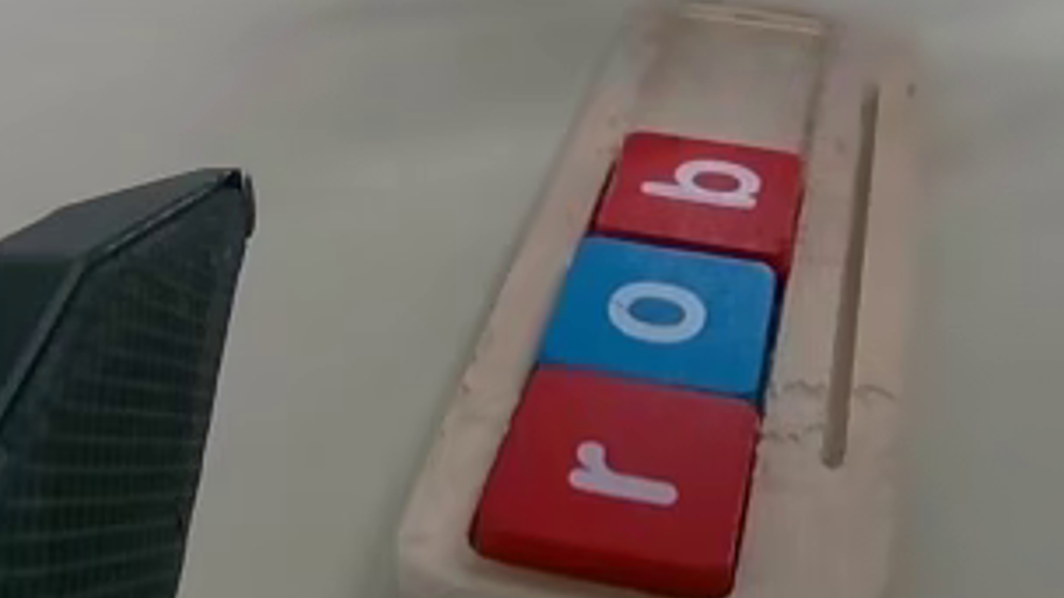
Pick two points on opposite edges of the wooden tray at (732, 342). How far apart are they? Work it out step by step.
Real size: about 6.9 cm
Endpoints: (494, 293), (902, 377)
Size in the image = sqrt((902 - 494)^2 + (377 - 293)^2) = 417 px
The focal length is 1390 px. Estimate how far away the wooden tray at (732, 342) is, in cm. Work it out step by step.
Distance = focal length * real size / size in the image = 1390 * 6.9 / 417 = 23.0 cm
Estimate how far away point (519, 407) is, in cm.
20.5
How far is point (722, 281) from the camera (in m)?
0.233
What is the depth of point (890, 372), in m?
0.224
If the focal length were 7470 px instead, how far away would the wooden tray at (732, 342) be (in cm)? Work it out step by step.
Distance = focal length * real size / size in the image = 7470 * 6.9 / 417 = 123.6 cm
